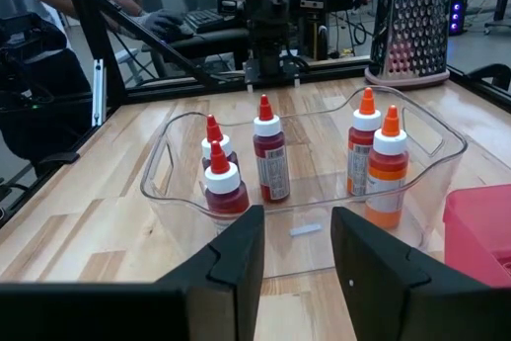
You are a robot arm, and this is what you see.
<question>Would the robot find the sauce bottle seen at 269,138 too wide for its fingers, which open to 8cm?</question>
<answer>No.</answer>
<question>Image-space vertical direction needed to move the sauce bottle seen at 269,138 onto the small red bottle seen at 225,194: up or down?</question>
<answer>Down.</answer>
